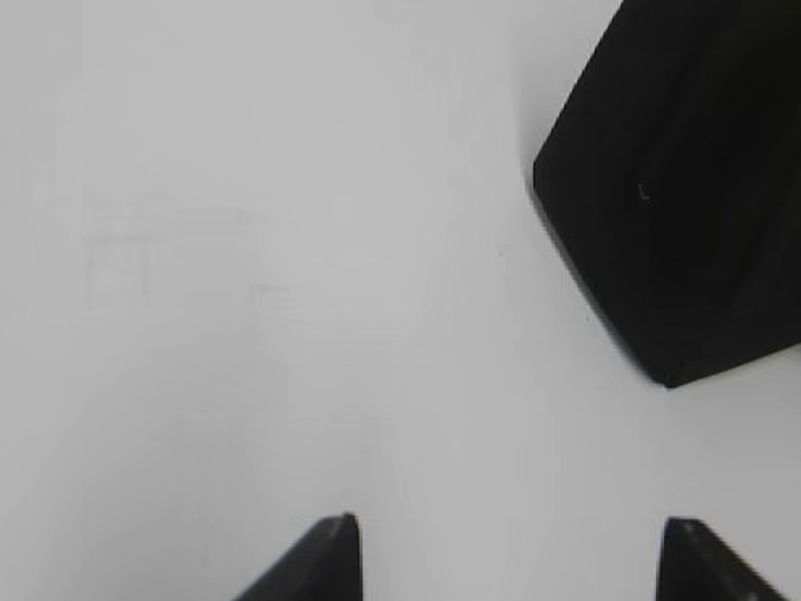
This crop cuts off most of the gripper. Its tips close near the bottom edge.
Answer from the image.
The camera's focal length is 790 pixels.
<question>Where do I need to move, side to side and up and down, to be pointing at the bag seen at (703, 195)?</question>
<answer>right 8.4 centimeters; up 2.1 centimeters</answer>
